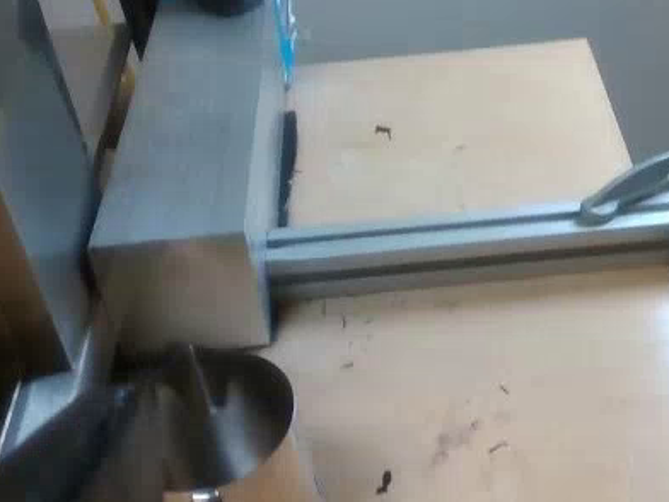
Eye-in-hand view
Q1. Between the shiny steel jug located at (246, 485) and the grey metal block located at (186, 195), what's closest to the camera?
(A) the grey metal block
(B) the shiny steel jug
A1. B

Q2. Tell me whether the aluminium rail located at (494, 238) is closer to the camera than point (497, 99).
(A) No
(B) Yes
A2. B

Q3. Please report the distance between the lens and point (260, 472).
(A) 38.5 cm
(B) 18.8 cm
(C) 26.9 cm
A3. A

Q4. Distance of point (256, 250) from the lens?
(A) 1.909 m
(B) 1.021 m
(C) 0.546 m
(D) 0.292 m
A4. C

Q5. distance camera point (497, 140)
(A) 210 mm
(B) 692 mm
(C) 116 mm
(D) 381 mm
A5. B

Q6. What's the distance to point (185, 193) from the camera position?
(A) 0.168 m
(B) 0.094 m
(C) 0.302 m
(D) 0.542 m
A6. D

